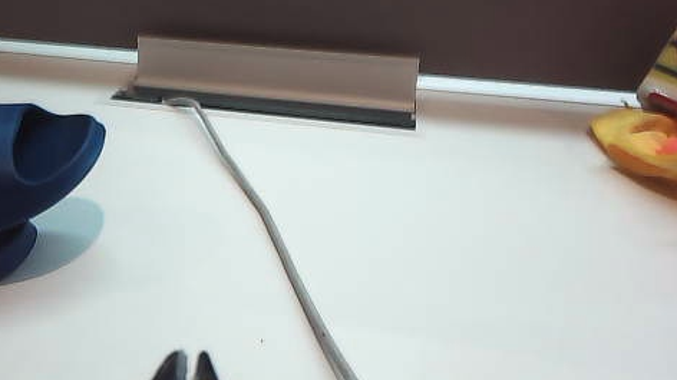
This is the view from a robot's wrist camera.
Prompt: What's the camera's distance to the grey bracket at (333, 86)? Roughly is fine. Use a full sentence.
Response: From the look of it, the grey bracket at (333, 86) is 83 cm from the camera.

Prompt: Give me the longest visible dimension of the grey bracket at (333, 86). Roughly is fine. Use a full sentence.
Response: Measured along its longest side, the grey bracket at (333, 86) is about 37 cm.

